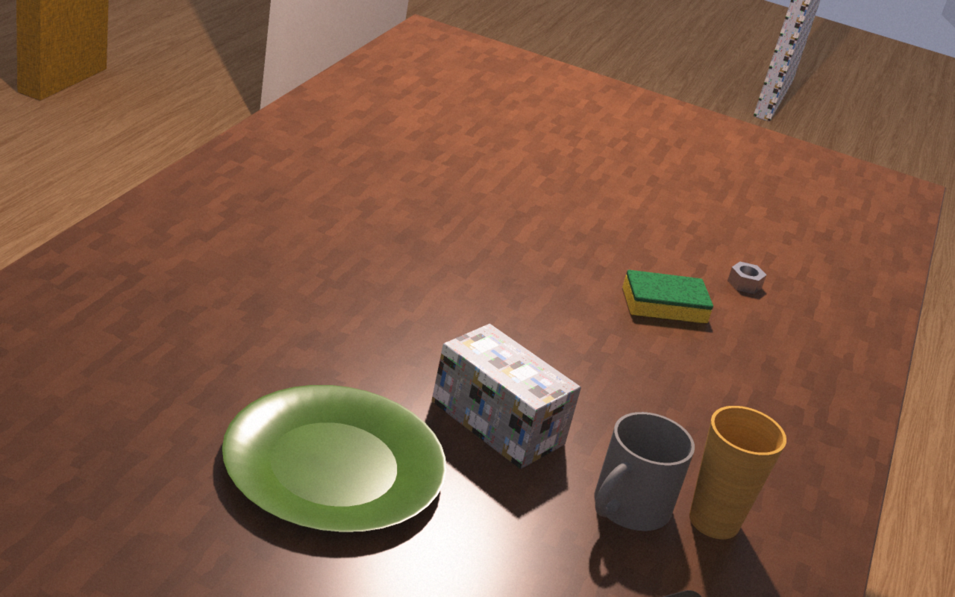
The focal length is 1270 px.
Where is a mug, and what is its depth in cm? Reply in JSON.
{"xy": [639, 479], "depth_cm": 114.5}
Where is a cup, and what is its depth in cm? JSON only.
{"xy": [734, 469], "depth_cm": 113.3}
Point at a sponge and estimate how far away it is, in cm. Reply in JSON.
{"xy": [667, 296], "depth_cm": 149.1}
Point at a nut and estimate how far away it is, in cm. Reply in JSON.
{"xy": [747, 277], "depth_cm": 157.7}
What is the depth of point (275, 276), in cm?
142.3
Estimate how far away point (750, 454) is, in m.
1.119
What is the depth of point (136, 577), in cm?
101.7
